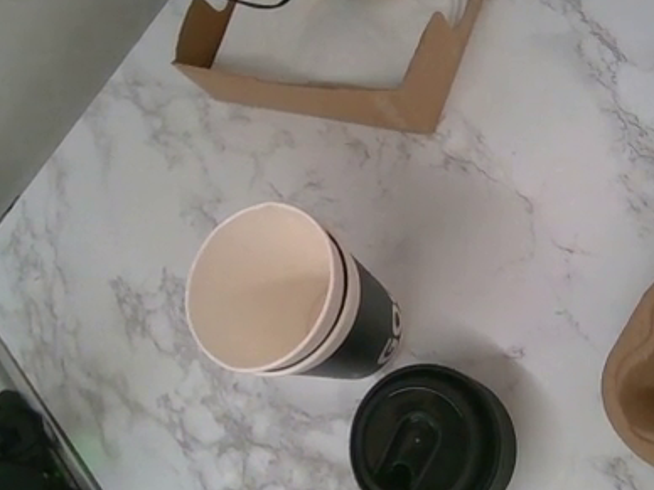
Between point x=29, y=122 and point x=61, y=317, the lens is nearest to point x=61, y=317.
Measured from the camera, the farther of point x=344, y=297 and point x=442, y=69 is point x=442, y=69.
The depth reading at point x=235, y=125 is 0.555 m.
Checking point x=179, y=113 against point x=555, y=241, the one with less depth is point x=555, y=241.
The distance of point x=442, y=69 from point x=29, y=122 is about 0.440 m.
